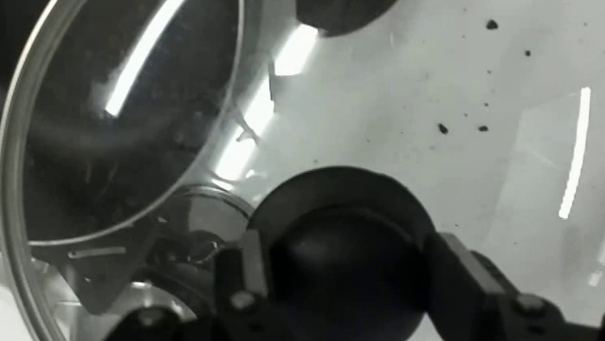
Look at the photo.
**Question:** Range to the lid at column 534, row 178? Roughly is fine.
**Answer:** 39 centimeters

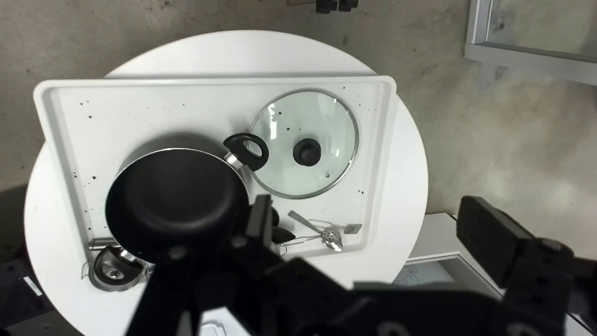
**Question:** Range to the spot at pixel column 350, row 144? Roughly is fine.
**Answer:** 76 centimeters

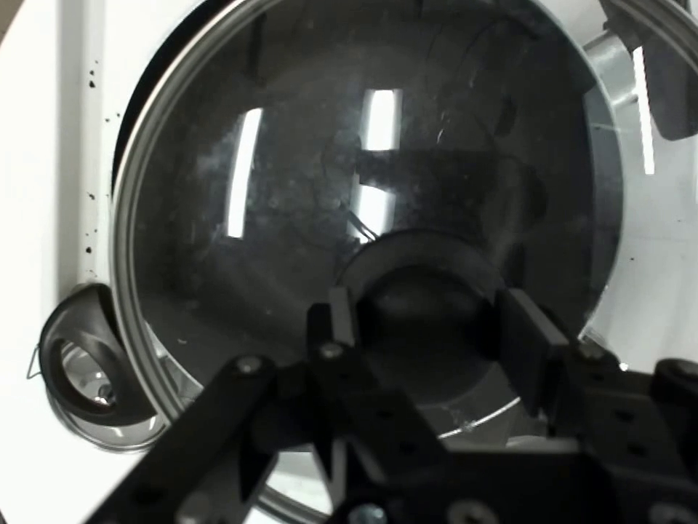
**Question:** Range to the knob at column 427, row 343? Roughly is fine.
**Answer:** 16 centimeters

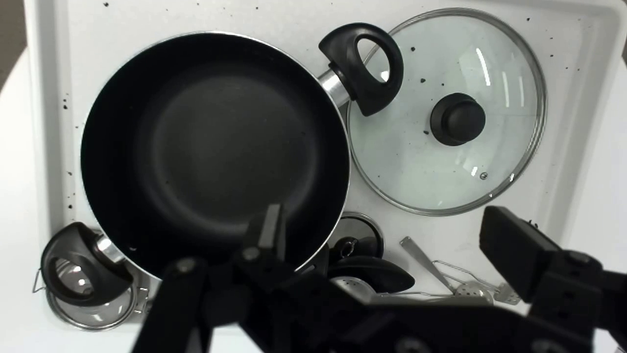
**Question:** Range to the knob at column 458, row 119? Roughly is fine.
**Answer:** 41 centimeters

